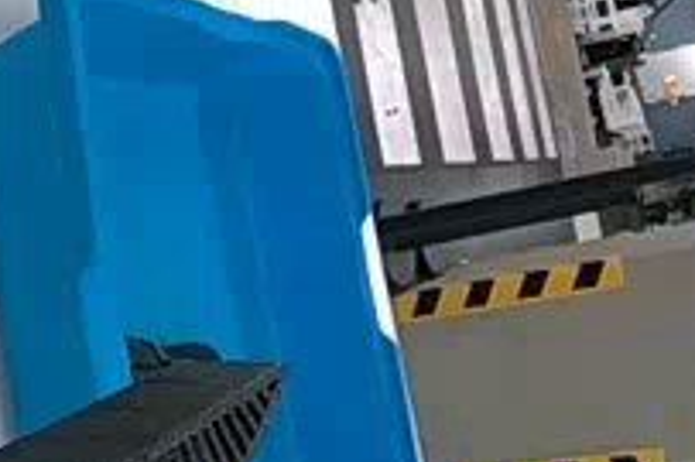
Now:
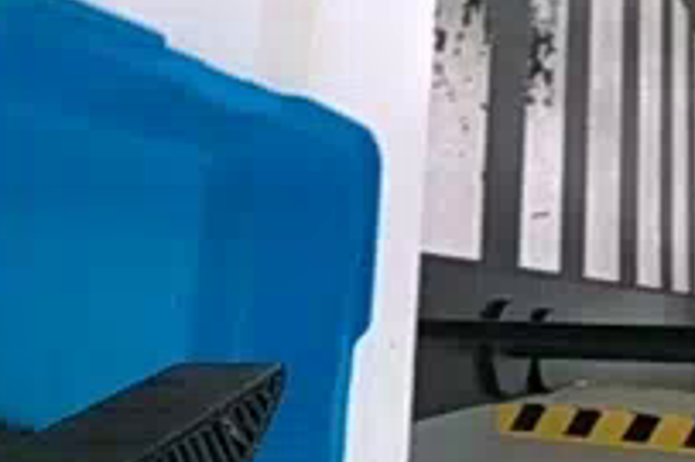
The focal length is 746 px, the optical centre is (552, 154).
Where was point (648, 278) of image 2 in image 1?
[502, 152]
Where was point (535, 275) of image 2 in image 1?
[401, 170]
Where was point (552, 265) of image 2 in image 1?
[414, 157]
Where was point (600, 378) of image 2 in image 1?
[479, 252]
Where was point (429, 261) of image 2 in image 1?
hidden
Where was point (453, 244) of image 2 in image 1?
hidden
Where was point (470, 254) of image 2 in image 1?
hidden
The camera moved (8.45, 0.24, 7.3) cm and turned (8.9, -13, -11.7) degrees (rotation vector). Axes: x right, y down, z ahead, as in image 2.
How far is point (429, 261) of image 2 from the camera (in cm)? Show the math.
In image 1: hidden, so can't triangulate
Estimated depth: about 211.5 cm
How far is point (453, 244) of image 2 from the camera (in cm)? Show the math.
In image 1: hidden, so can't triangulate
Estimated depth: about 224.8 cm
